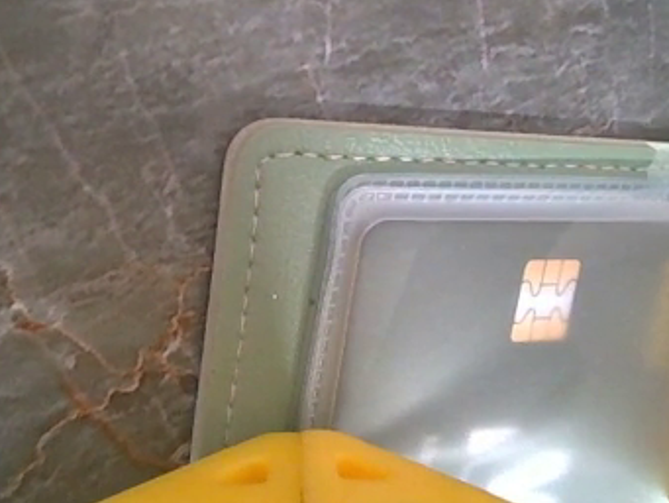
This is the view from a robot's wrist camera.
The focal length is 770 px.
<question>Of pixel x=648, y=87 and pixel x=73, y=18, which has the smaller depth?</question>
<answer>Pixel x=73, y=18 is in front.</answer>
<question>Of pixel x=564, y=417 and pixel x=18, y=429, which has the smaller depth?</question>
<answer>Pixel x=18, y=429 is in front.</answer>
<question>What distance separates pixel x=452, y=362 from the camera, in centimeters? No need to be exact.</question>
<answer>It's roughly 10 cm from the lens.</answer>
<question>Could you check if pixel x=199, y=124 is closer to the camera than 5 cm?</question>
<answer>No.</answer>
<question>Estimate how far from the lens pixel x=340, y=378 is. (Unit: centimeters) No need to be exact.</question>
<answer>About 9 cm.</answer>
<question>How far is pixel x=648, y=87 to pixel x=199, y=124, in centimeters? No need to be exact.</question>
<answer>About 6 cm, straight-line.</answer>
